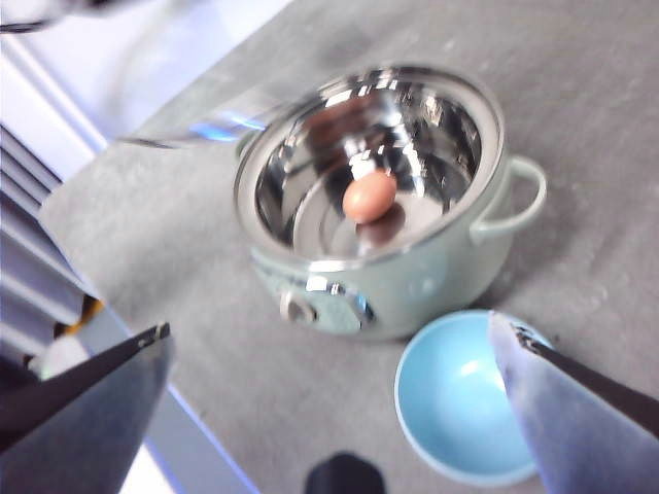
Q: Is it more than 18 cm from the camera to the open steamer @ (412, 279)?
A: yep
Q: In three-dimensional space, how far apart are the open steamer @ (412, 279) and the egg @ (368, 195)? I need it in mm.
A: 117 mm or so.
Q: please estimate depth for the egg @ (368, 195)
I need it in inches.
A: Roughly 17.2 in.
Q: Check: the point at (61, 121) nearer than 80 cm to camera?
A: nope
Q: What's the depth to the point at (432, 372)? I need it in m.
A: About 0.381 m from the camera.
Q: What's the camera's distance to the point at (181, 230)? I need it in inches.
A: Its depth is about 24.8 in.
